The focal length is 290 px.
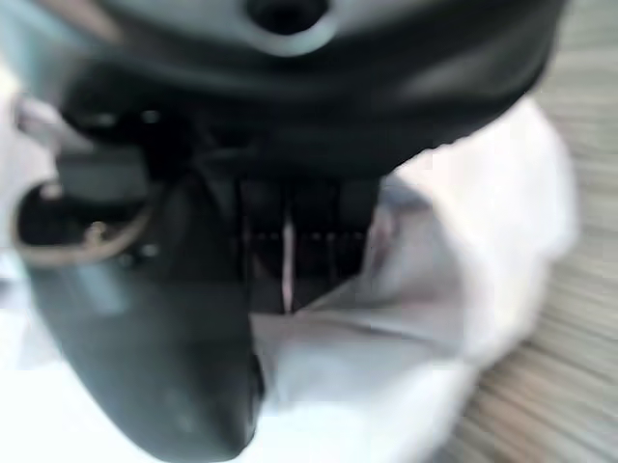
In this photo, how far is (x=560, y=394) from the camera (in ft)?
1.731

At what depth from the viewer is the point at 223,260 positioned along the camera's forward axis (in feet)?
0.207

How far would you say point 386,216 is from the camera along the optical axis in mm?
188

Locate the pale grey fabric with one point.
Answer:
[386,319]

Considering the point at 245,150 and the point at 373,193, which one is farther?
the point at 373,193

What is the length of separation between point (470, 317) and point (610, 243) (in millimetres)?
681

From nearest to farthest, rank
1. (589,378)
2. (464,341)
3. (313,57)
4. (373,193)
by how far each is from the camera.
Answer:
(313,57), (373,193), (464,341), (589,378)

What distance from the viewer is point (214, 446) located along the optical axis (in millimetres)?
71

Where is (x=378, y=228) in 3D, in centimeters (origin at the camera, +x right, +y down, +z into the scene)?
(4.4, -0.8, 18.3)

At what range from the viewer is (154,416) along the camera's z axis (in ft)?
0.207

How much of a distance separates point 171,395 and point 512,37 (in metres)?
0.088

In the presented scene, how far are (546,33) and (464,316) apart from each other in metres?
0.186

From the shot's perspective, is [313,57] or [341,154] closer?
[313,57]

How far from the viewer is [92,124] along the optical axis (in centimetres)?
5.1

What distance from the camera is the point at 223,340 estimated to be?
6.4 centimetres

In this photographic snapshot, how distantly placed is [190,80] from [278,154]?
2.4cm

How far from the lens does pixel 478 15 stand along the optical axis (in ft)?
0.137

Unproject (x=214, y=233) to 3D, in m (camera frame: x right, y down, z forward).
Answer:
(-0.020, -0.002, 0.062)
